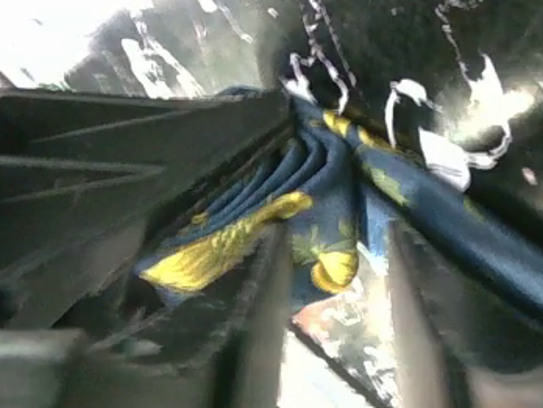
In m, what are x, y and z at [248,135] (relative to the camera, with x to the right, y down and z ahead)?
(-0.005, -0.018, 0.156)

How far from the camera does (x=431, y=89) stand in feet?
0.38

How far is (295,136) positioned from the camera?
6.35 inches

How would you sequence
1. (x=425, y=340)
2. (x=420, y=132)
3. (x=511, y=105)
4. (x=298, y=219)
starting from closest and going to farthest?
(x=425, y=340) → (x=511, y=105) → (x=420, y=132) → (x=298, y=219)

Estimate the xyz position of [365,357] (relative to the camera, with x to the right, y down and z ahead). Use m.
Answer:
(0.048, 0.077, 0.313)

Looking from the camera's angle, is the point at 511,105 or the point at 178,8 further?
the point at 178,8

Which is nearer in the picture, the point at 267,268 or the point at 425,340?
the point at 425,340

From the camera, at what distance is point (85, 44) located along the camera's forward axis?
0.30 metres

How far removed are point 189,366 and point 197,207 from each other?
88 mm

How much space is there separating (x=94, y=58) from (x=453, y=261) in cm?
22.7

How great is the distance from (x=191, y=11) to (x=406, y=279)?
0.11 m

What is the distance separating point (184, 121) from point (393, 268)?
7.2 cm

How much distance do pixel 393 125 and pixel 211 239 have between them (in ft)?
0.16

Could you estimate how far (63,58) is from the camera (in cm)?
36.4

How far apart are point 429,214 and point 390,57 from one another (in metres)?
0.04

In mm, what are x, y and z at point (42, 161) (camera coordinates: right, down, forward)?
(-55, -11, 155)

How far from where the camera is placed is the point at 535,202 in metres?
0.12

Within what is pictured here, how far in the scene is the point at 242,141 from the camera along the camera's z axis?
0.506 ft

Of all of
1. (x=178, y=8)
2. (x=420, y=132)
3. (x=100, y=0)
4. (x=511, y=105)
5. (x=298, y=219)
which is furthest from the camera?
(x=100, y=0)

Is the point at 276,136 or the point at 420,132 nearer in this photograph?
the point at 420,132

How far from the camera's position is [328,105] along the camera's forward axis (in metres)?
0.15

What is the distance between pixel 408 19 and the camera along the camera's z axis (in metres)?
0.11

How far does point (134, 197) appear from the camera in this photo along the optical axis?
0.15 meters
